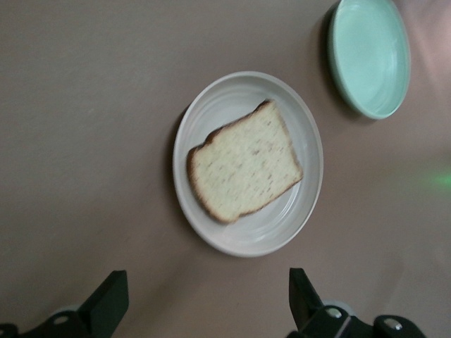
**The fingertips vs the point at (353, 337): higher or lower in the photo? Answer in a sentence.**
In the photo, the fingertips appear higher than the point at (353, 337).

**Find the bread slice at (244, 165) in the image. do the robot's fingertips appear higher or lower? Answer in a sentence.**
In the image, the robot's fingertips appear lower than the bread slice at (244, 165).

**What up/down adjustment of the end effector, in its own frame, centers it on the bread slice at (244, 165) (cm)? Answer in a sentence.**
The up/down move of the end effector in its own frame that lines it up with the bread slice at (244, 165) is 5.7 cm up.

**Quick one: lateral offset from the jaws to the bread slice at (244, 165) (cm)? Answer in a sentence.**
The TCP must translate sideways to align with the bread slice at (244, 165), by 2.9 cm to the right.

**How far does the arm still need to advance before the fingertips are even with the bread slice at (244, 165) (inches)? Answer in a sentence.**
The axial distance from the jaws to the bread slice at (244, 165) is 5.6 in.

